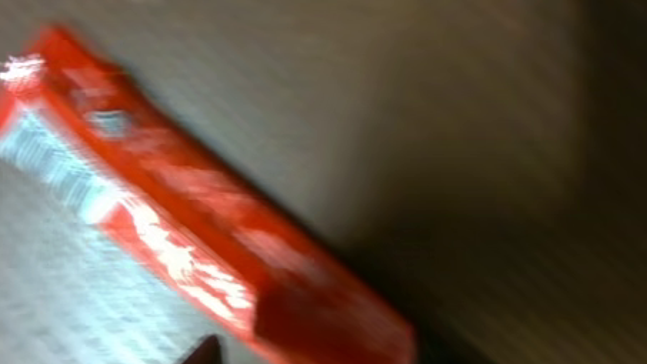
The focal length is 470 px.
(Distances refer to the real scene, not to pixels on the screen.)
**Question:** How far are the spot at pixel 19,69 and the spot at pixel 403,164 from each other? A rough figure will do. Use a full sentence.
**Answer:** The distance from the spot at pixel 19,69 to the spot at pixel 403,164 is 95 mm.

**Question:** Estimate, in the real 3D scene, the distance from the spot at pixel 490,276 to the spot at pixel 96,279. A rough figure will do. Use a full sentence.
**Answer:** The distance from the spot at pixel 490,276 to the spot at pixel 96,279 is 101 mm.

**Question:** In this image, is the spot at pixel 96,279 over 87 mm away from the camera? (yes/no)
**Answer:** Yes.

